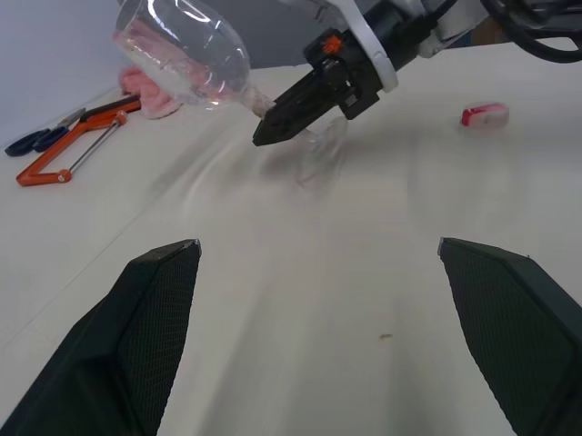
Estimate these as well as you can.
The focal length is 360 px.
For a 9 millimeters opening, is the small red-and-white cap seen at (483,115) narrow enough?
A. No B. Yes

A

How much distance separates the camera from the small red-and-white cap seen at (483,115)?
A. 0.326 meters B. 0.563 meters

A

